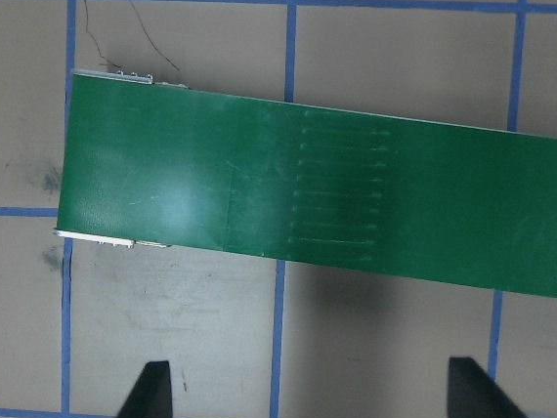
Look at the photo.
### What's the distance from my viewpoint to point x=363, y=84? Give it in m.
The camera is separated from point x=363, y=84 by 0.492 m.

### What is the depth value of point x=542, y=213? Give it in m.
From the viewpoint of this photo, point x=542, y=213 is 0.431 m away.

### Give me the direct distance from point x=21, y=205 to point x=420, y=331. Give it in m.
The distance from point x=21, y=205 to point x=420, y=331 is 0.470 m.

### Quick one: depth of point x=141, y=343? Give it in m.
The picture puts point x=141, y=343 at a depth of 0.514 m.

